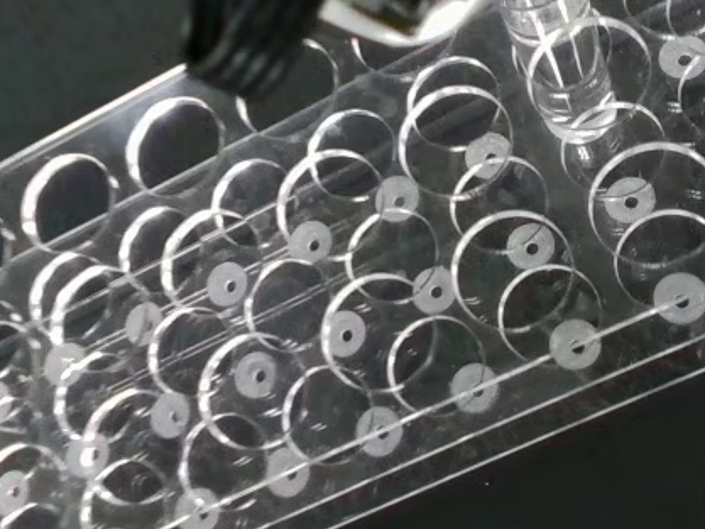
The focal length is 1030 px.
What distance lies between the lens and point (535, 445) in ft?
0.733

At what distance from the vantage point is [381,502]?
23.2 cm

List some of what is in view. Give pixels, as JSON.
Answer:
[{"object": "test tube", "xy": [568, 39]}]

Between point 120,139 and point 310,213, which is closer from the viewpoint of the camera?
point 120,139

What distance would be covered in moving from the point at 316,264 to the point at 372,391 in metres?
0.033

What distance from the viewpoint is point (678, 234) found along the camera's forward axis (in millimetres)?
222

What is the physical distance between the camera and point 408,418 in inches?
9.16

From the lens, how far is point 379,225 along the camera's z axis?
243 mm

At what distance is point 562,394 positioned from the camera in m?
0.223

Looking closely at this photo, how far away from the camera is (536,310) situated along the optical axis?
0.228 m

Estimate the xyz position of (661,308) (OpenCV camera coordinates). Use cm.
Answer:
(6.6, 0.9, 21.9)

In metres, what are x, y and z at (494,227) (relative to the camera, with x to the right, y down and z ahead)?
(0.033, -0.009, 0.235)

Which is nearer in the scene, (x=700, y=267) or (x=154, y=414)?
(x=700, y=267)

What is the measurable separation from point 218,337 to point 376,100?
0.225 feet

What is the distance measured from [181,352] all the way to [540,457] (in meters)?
0.090

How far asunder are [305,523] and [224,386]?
0.038 metres

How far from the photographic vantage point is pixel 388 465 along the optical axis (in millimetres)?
233
